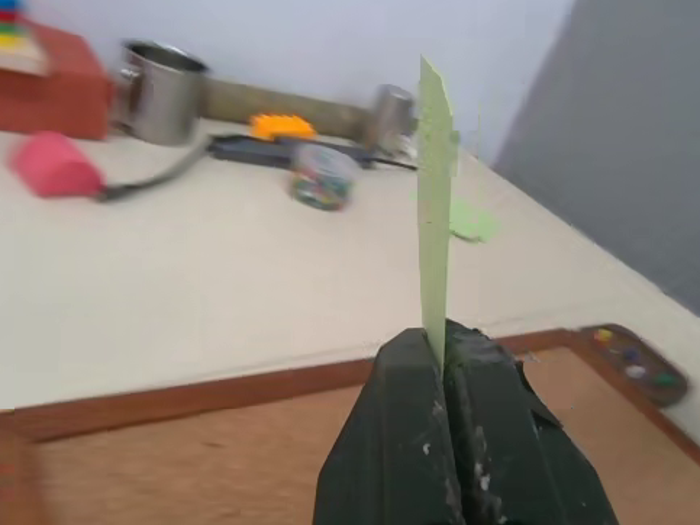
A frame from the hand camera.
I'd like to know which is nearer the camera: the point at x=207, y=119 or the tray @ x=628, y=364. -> tray @ x=628, y=364
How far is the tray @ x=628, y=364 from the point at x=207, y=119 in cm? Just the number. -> 49.1
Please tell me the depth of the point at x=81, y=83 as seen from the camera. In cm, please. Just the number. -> 47.2
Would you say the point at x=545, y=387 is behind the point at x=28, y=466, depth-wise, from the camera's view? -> Yes.
